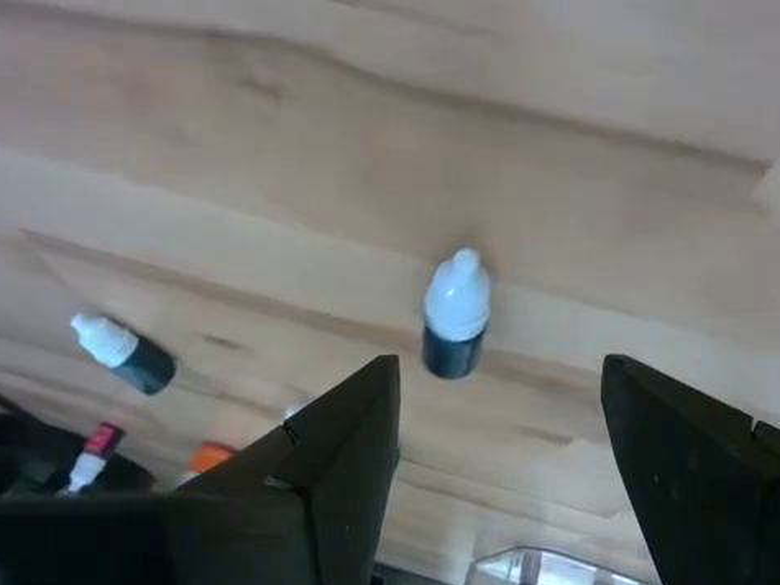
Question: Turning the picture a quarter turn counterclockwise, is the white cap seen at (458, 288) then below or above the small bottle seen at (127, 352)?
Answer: above

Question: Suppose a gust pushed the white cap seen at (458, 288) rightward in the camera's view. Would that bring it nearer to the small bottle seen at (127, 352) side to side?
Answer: no

